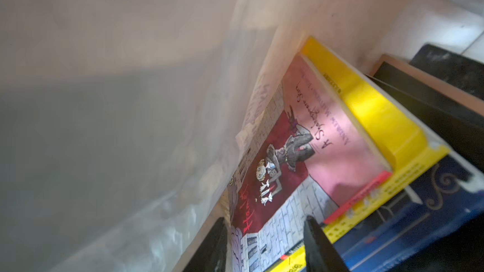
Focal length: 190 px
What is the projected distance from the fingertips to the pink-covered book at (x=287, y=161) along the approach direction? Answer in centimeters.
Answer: I'd say 4.6 centimeters.
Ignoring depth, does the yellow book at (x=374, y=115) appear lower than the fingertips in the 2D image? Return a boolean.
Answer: False.
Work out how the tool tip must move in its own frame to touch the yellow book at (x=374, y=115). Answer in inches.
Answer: The TCP reaches the yellow book at (x=374, y=115) after a tool-frame translation of 2.2 inches to the right, 1.9 inches up and 1.0 inches forward.
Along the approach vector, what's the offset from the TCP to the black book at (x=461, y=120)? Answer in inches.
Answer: I'd say 1.3 inches.
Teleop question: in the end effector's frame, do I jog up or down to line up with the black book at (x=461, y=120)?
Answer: In the gripper's own frame, the vertical direction toward the black book at (x=461, y=120) is up.
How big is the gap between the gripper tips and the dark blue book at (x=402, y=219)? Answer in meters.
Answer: 0.069 meters away.
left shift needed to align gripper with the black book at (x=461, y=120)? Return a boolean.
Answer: false
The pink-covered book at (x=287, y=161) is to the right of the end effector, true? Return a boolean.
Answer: true
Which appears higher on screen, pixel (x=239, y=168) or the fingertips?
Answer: In the photo, pixel (x=239, y=168) appears higher than the fingertips.
